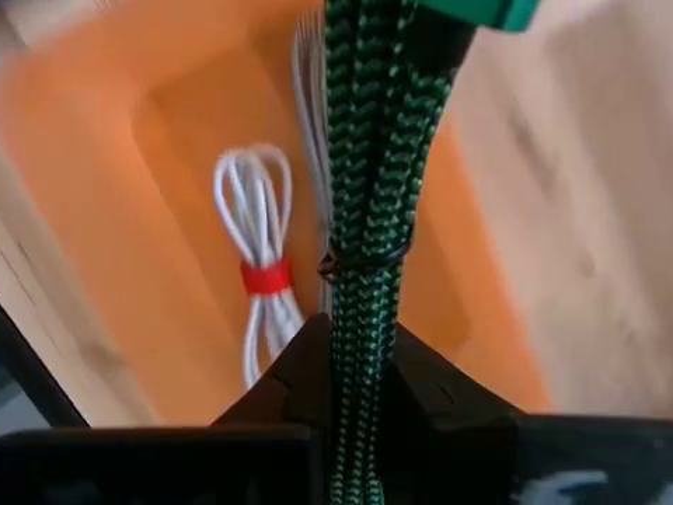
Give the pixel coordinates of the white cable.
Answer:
(255, 260)

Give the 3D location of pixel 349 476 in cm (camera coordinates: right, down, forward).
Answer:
(0.2, 3.9, 8.0)

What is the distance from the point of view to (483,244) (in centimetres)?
20.4

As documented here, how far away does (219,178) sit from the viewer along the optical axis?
20.3 centimetres

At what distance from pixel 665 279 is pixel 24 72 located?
0.979ft

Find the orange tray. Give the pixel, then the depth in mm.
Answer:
[86,156], 208 mm

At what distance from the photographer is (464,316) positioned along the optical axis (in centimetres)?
21.5

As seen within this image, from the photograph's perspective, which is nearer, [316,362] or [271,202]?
[316,362]

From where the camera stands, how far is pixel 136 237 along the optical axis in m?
0.22

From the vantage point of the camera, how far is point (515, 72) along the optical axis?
0.18 meters

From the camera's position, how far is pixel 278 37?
18.7 centimetres

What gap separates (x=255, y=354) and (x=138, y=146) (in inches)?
4.53

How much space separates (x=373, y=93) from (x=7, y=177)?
229 mm

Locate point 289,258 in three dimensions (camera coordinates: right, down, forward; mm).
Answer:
(-22, 3, 214)

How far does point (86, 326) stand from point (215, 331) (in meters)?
0.07

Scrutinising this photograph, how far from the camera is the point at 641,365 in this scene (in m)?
0.21

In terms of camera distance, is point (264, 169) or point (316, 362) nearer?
point (316, 362)

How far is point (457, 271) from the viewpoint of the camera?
0.21 m

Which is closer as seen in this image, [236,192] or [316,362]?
[316,362]

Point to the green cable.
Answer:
(372, 184)
